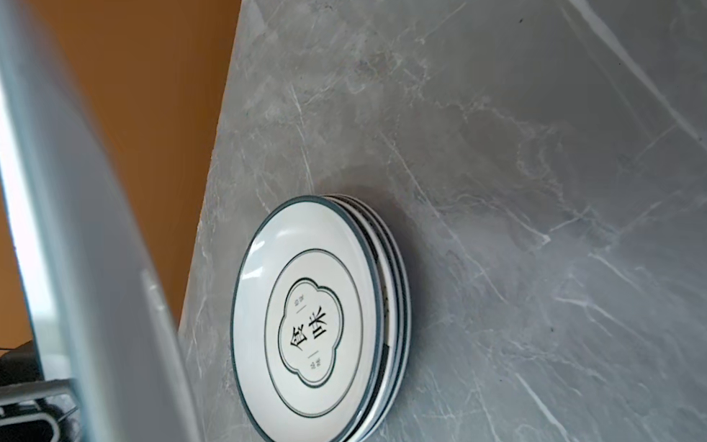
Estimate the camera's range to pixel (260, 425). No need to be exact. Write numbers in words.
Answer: three hundred eighty millimetres
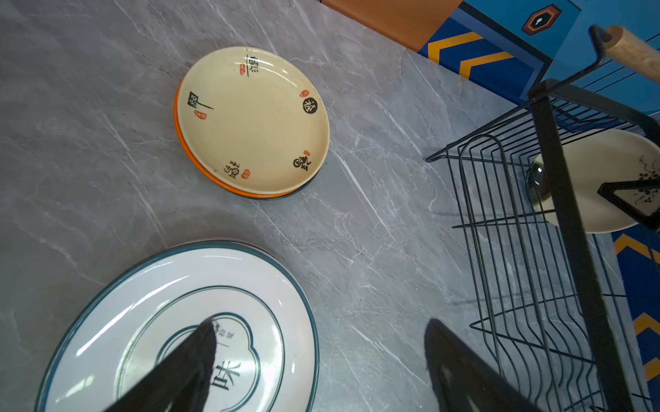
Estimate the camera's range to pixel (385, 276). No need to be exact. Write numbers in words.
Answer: two hundred ninety-two millimetres
